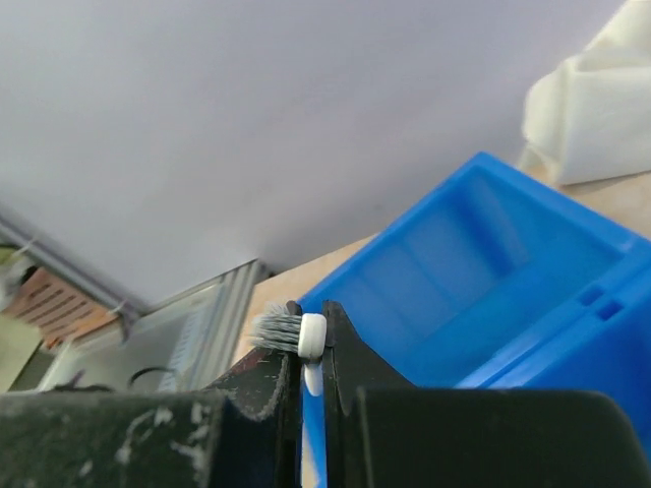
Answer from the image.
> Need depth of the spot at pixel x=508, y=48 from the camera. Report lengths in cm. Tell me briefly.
About 40.9cm.
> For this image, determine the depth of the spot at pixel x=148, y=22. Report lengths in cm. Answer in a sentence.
It's 43.4cm away.
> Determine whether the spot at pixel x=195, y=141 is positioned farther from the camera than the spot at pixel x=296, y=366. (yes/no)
yes
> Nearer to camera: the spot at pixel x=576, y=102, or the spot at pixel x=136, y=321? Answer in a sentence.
It looks like the spot at pixel x=576, y=102 is nearer.
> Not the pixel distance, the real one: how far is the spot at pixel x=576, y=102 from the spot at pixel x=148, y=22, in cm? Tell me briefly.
About 39.4cm, straight-line.
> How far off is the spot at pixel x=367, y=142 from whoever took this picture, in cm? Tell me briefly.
Roughly 50.3cm from the viewpoint.
